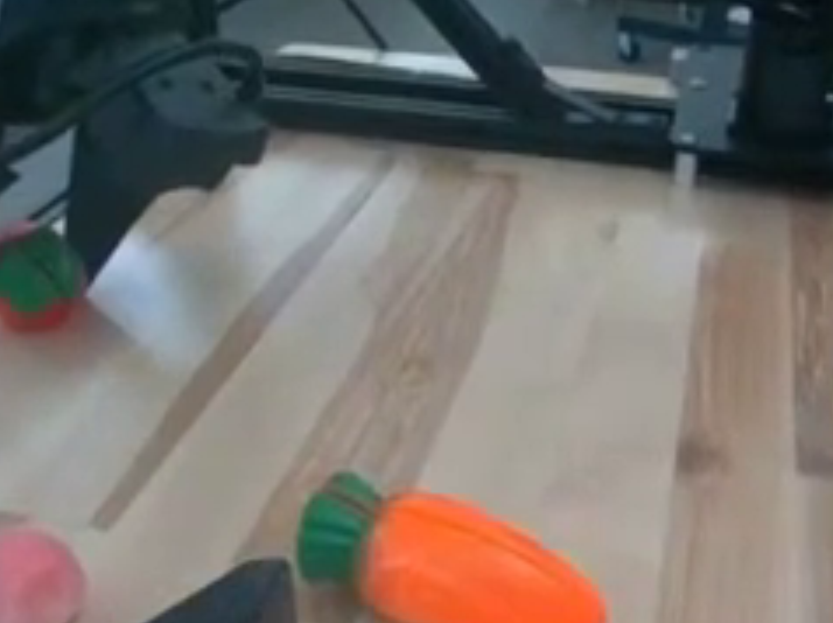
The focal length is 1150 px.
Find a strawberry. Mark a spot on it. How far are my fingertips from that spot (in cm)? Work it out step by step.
Where the fingertips would meet: pixel (599, 595), depth ≈ 10.9 cm
Strawberry: pixel (33, 281), depth ≈ 46.3 cm
Forward = object depth - fingertip depth = 46.3 - 10.9 = 35.4 cm
Right of the fingertips ≈ -19.5 cm
Down from the fingertips ≈ -6.7 cm
Straight-line distance = sqrt(forward^2 + right^2 + down^2) = sqrt(35.4^2 + (-19.5)^2 + (-6.7)^2) = 41.0 cm
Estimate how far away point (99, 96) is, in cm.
41.8
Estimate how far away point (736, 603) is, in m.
0.353
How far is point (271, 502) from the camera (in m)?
0.387
